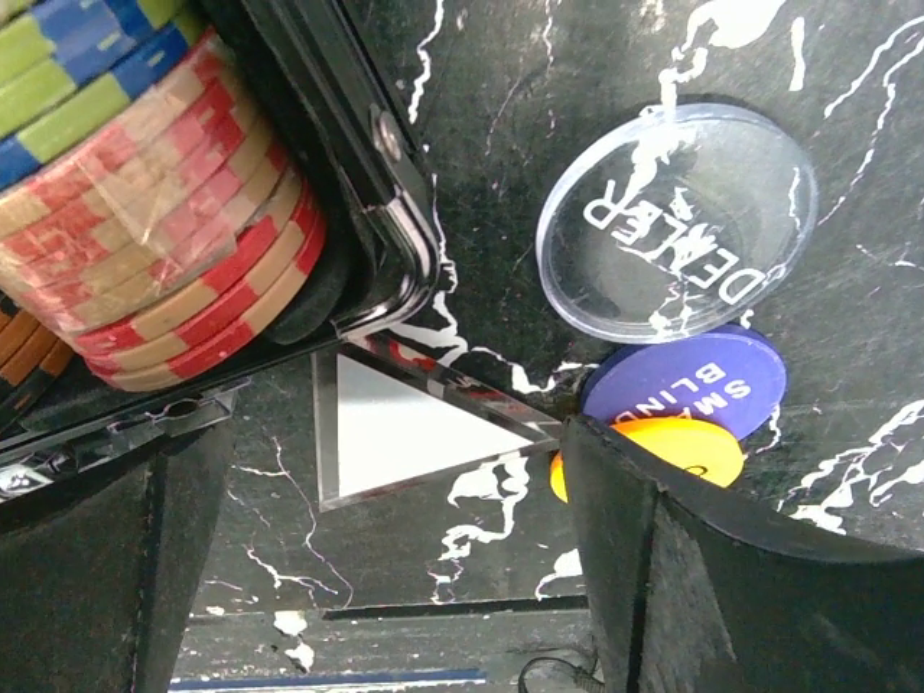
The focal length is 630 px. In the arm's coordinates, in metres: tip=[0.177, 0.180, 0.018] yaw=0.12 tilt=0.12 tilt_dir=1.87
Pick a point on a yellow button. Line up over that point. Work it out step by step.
Yellow button: at (690, 443)
Where the gripper would land: (392, 426)
Gap right in the picture ≈ 0.074 m
Gap up in the picture ≈ -0.006 m
Picture right, in the arm's axes = (cos(yaw), sin(yaw)) = (cos(0.12), sin(0.12)) = (0.993, 0.120)
Picture up, in the arm's axes = (-sin(yaw), cos(yaw)) = (-0.120, 0.993)
Move = gap right × picture right + gap up × picture up = 0.074 × (0.993, 0.120) + (-0.006) × (-0.120, 0.993) = (0.074, 0.003) m
New position = tip + move = (0.177, 0.180) + (0.074, 0.003) = (0.251, 0.183) m
Distance to move = √(0.074² + 0.003²) = 0.074 m
Already lined up (within 0.02 m)? 0.074 ≥ 0.02, so no
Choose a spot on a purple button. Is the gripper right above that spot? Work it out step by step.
Purple button: at (706, 376)
Where the gripper would land: (392, 426)
Gap right in the picture ≈ 0.073 m
Gap up in the picture ≈ 0.013 m
Picture right, in the arm's axes = (cos(yaw), sin(yaw)) = (cos(0.12), sin(0.12)) = (0.993, 0.120)
Picture up, in the arm's axes = (-sin(yaw), cos(yaw)) = (-0.120, 0.993)
Move = gap right × picture right + gap up × picture up = 0.073 × (0.993, 0.120) + 0.013 × (-0.120, 0.993) = (0.071, 0.022) m
New position = tip + move = (0.177, 0.180) + (0.071, 0.022) = (0.248, 0.202) m
Distance to move = √(0.071² + 0.022²) = 0.074 m
Lined up (within 0.02 m)? 0.074 ≥ 0.02, so no
